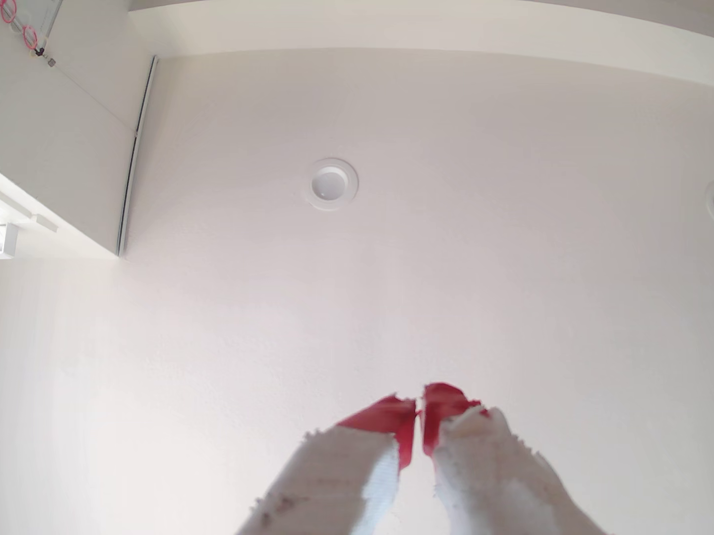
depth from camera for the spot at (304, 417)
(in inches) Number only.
58.0
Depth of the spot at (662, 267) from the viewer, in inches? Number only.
59.1
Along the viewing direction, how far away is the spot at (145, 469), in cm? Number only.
146.2
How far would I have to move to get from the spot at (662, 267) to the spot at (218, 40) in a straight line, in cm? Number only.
143.8
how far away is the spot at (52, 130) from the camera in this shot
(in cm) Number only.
122.4
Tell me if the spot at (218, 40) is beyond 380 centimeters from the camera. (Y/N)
N
